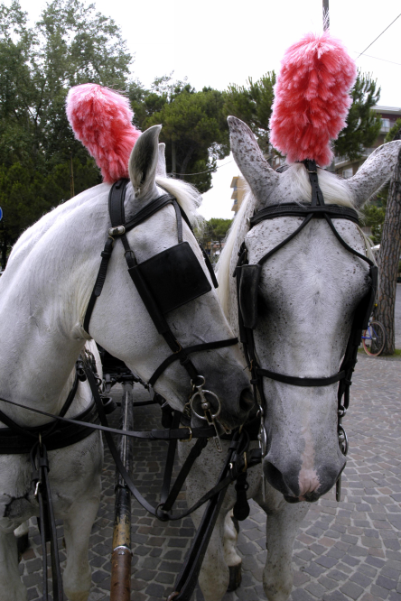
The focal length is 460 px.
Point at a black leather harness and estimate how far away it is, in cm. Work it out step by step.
Location: (250, 301)
Opposite edges: (304, 161), (337, 499)
Span in pixels = √((337 - 304)² + (499 - 161)²) = 340 px
Actual span ≈ 66.4 cm
Distance from the camera = focal length × actual span / span in pixels = 460 × 66.4 / 340 = 89.8 cm
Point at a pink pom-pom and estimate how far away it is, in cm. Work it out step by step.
Location: (312, 97)
Opposite edges: (299, 159), (326, 31)
Span in pixels = √((326 - 299)² + (159 - 31)²) = 131 px
Actual span ≈ 27.9 cm
Distance from the camera = focal length × actual span / span in pixels = 460 × 27.9 / 131 = 98.0 cm
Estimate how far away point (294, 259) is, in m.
0.86
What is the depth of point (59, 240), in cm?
91.2
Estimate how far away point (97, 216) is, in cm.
89.5
